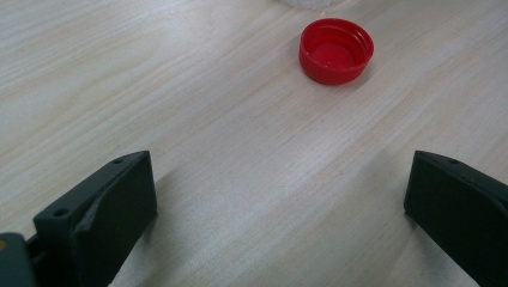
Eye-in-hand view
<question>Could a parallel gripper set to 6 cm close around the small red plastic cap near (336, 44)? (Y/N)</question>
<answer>Y.</answer>
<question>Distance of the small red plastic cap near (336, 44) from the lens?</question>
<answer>Roughly 12.8 cm from the viewpoint.</answer>
